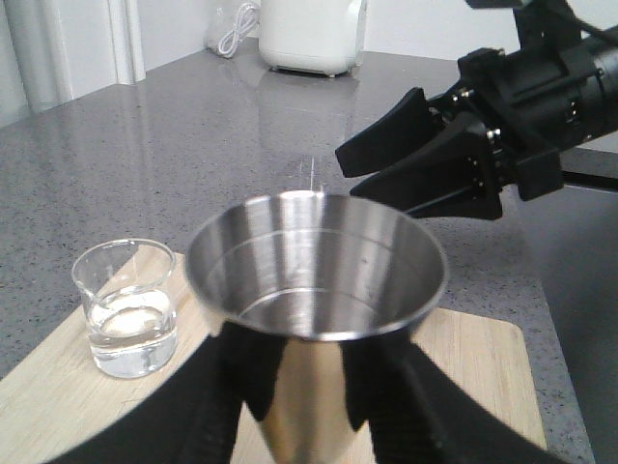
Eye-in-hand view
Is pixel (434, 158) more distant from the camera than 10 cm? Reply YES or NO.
YES.

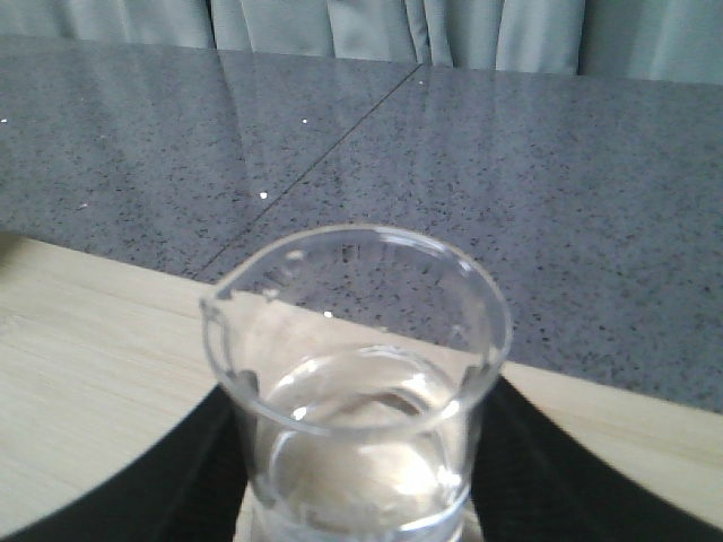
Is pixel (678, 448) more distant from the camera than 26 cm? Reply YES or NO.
NO.

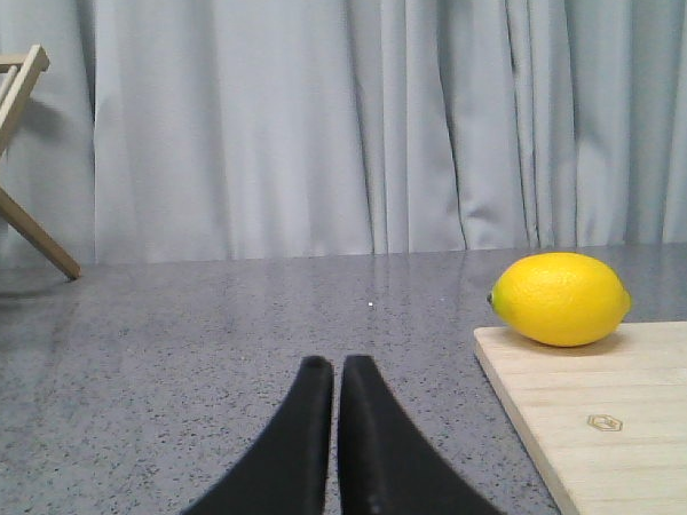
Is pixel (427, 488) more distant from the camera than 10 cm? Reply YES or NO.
NO.

